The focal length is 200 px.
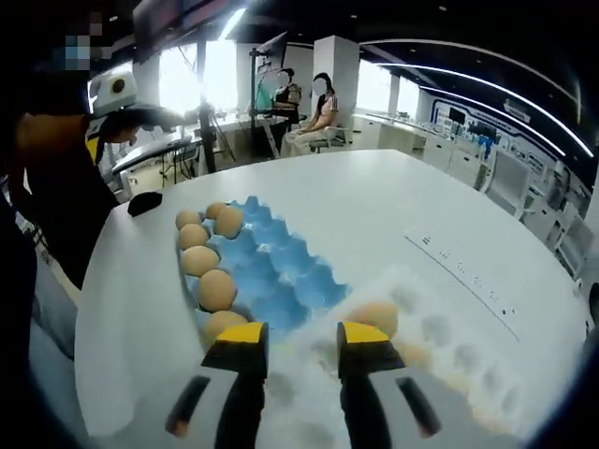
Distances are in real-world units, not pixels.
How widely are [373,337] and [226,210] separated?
22.8 cm

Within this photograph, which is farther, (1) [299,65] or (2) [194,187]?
(1) [299,65]

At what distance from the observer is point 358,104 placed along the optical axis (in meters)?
4.29

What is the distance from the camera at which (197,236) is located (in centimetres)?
21.2

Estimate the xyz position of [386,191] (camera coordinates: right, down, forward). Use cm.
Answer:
(20.1, -9.2, 43.4)

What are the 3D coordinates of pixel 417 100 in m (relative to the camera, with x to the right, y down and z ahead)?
(3.923, -4.365, 4.718)

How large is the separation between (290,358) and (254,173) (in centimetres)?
45.8

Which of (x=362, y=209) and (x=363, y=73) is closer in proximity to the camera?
(x=362, y=209)

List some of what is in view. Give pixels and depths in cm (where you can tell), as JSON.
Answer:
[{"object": "white tray", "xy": [449, 360]}, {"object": "egg", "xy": [374, 315], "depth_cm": 13.5}]

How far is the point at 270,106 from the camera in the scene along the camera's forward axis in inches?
55.92

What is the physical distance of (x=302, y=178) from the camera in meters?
0.47

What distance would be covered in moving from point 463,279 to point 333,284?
0.22 metres

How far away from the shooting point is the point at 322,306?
16.8cm

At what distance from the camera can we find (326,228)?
31.1 cm

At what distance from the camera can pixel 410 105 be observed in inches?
187.79

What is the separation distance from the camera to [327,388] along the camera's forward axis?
0.11m

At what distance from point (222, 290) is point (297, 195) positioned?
274 mm

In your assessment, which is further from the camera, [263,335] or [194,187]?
[194,187]
